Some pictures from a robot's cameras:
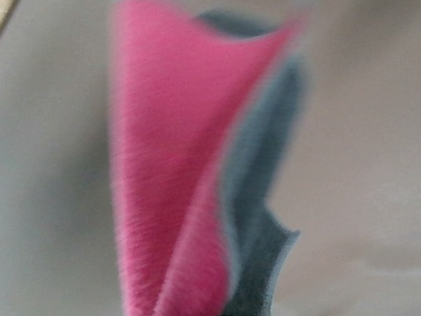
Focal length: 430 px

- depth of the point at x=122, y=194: 19.9 centimetres
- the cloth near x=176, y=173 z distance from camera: 19.7 centimetres
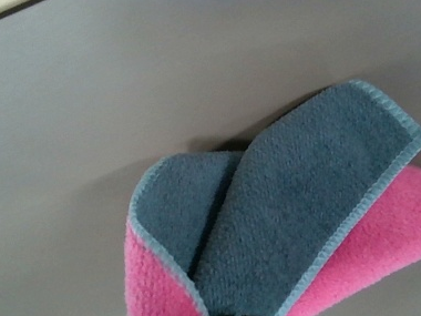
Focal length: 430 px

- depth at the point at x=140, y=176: 23.3 centimetres
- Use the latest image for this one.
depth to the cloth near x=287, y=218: 18.7 centimetres
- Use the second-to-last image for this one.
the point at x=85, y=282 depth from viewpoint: 69.1 centimetres
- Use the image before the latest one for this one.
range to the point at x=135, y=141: 20.8 centimetres
